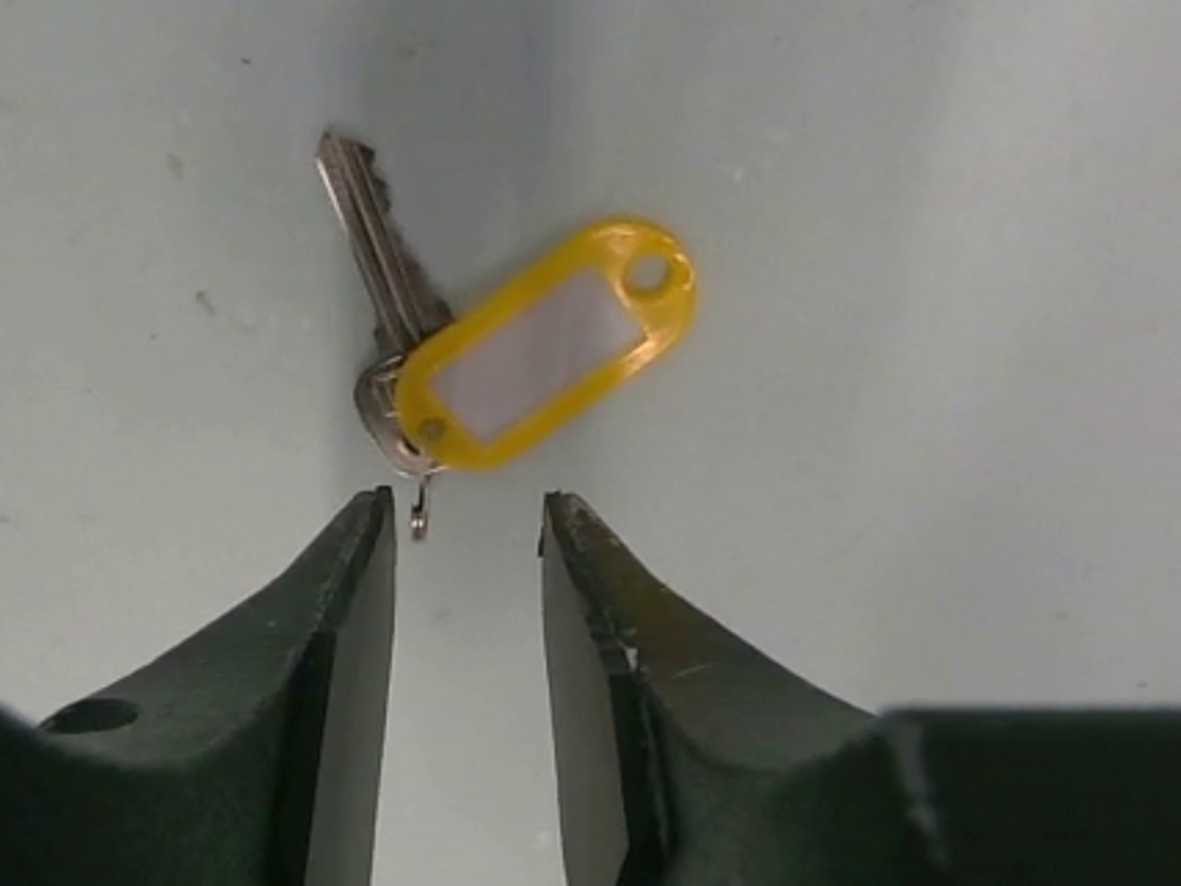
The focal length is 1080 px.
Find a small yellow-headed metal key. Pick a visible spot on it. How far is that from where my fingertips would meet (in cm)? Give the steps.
Where the fingertips would meet: pixel (467, 519), depth ~ 14.9 cm
Small yellow-headed metal key: pixel (583, 321), depth ~ 16.6 cm
Forward = object depth - fingertip depth = 16.6 - 14.9 = 1.7 cm
Right of the fingertips ~ 1.8 cm
Down from the fingertips ~ -2.8 cm
Total distance = sqrt(forward**2 + right**2 + down**2) = sqrt(1.7**2 + 1.8**2 + (-2.8)**2) = 3.7 cm
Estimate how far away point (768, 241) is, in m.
0.161
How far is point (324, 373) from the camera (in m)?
0.171
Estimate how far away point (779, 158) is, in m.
0.156
